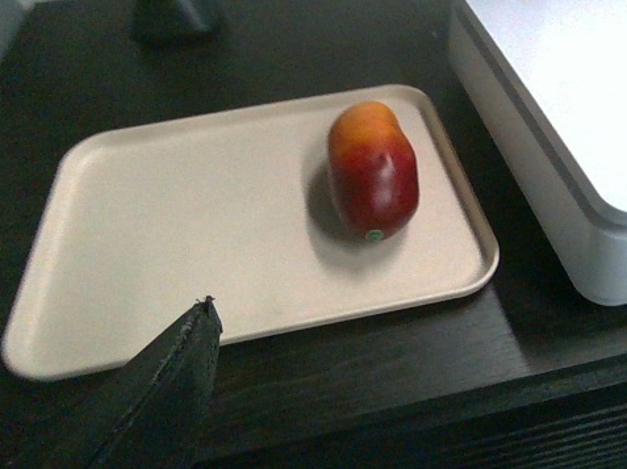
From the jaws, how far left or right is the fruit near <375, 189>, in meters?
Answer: 0.014 m left
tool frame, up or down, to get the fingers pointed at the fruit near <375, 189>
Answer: down
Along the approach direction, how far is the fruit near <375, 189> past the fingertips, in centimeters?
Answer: 20.9 cm
